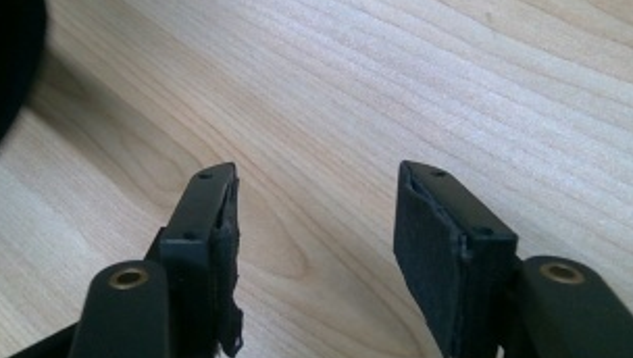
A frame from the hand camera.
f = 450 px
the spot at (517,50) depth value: 15.0 cm
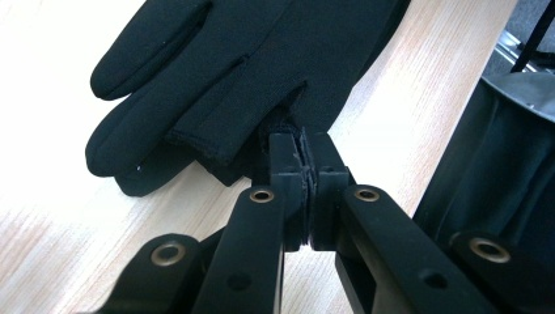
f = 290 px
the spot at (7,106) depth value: 15.0 cm
